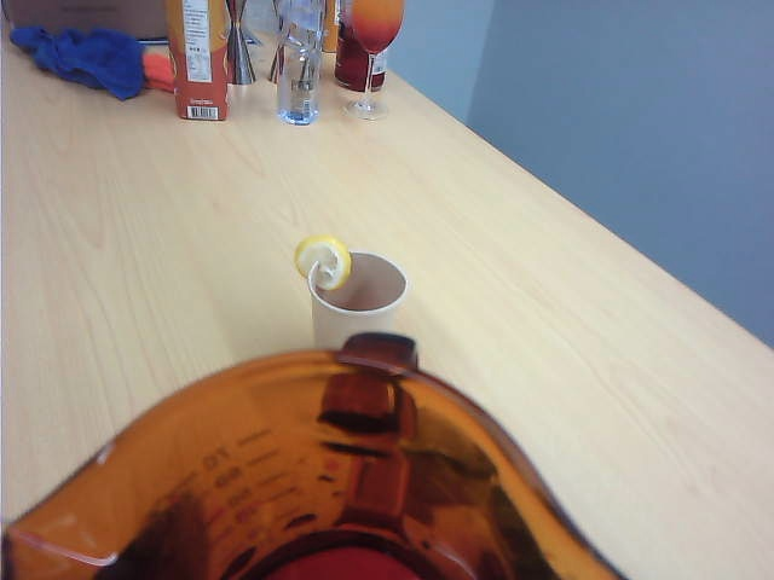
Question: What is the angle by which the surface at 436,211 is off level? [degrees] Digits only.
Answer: 0

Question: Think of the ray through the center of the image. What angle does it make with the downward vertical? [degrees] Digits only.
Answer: 51

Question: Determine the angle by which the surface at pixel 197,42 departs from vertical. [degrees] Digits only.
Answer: 5

